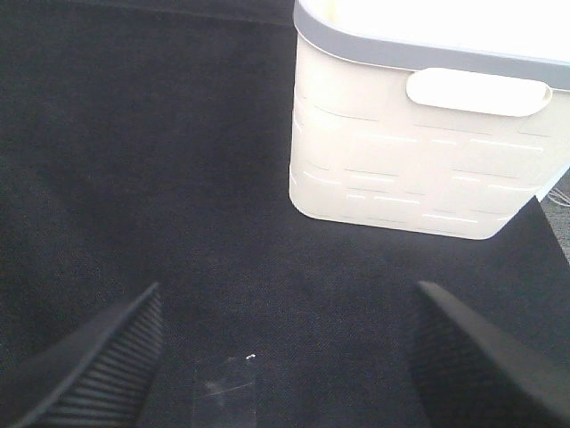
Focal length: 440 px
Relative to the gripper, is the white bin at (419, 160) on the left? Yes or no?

No.

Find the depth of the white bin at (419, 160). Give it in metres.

Depth: 0.352 m.

